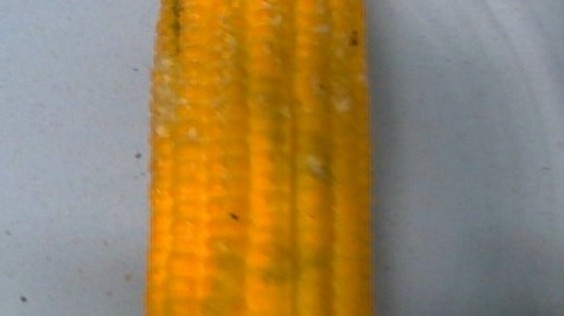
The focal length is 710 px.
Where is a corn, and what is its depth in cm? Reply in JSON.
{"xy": [260, 253], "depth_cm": 13.6}
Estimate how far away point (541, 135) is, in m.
0.18
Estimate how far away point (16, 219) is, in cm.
18.3
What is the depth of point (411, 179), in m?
0.19
